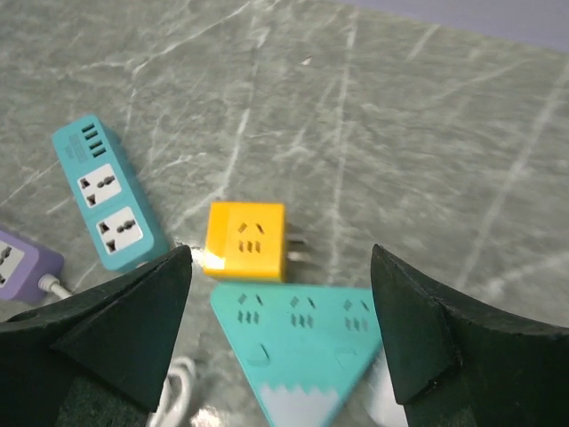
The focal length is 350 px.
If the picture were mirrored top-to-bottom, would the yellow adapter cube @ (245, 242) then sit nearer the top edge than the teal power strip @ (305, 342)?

no

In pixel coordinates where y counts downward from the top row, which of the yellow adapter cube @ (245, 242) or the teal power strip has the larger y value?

the teal power strip

